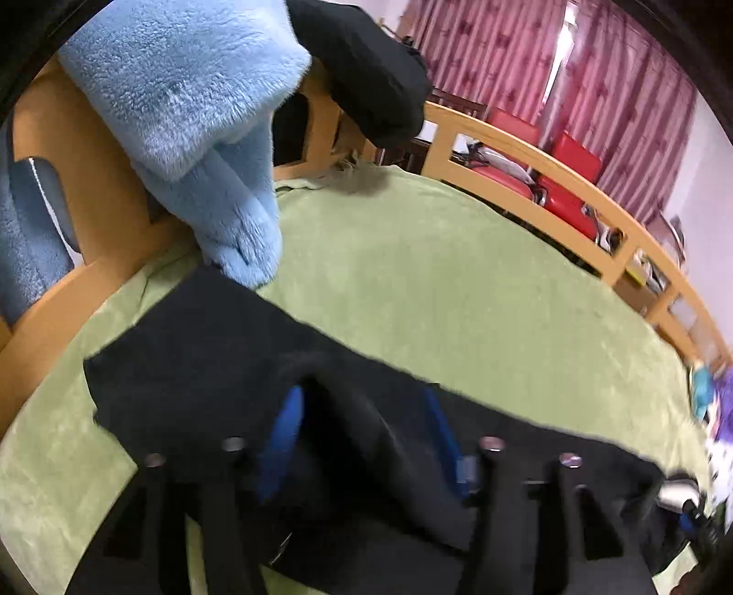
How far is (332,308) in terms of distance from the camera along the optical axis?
1.138ft

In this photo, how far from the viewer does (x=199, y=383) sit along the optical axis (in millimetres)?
229

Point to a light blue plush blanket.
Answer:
(193, 92)

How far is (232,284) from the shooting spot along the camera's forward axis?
299 mm

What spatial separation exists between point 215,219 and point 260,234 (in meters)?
0.06

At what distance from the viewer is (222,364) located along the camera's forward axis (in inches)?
9.51

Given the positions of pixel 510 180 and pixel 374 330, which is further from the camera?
pixel 510 180

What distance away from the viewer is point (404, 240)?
509 mm

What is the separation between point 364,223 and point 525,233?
473 mm

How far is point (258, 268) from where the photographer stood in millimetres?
325

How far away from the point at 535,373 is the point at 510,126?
1.83 metres

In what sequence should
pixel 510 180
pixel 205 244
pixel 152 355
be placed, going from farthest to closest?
pixel 510 180
pixel 205 244
pixel 152 355

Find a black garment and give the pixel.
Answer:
(367, 69)

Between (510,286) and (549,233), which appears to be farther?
(549,233)

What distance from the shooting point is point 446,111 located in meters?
0.59

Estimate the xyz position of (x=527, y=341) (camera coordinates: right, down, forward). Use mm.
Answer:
(261, 36, 397)

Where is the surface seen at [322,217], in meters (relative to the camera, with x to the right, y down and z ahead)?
(-0.074, -0.186, 0.498)

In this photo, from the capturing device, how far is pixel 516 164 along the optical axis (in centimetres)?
127.6

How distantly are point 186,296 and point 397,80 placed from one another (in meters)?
0.46

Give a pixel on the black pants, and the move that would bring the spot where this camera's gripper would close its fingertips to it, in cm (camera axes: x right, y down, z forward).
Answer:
[183, 366], offset (-16.7, 1.1, 9.5)

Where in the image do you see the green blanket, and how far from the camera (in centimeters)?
(435, 275), 45.2 centimeters
